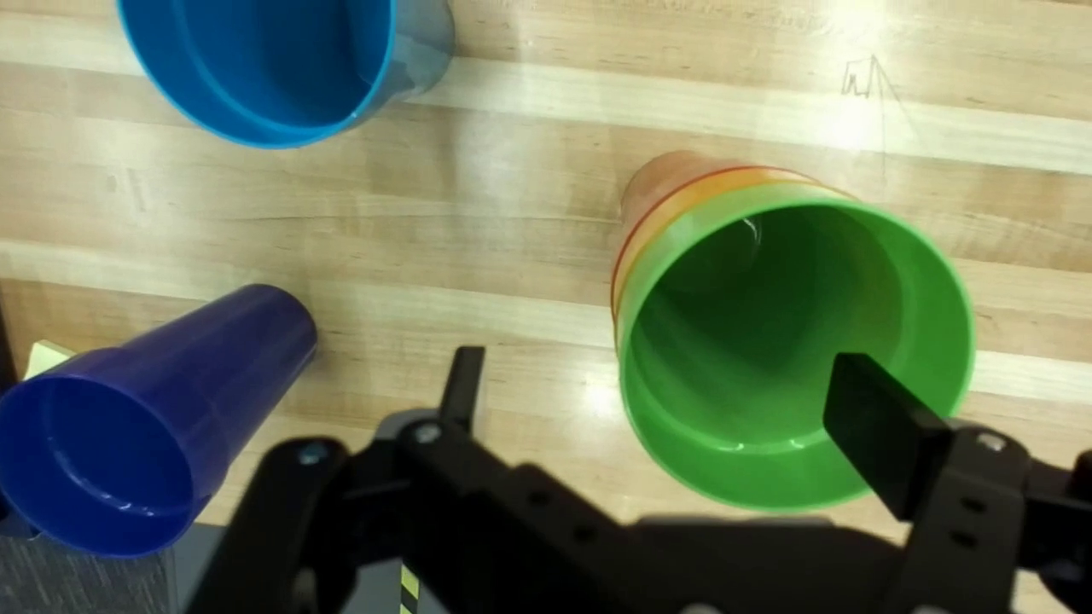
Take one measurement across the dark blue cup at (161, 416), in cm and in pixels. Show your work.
True size ≈ 8.0 cm
Edge pixels: (130, 341), (200, 511)
Size in pixels = √((200 − 130)² + (511 − 341)²) = 184 px
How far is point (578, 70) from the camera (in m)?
0.332
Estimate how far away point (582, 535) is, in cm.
8.3
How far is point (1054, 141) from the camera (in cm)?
32.9
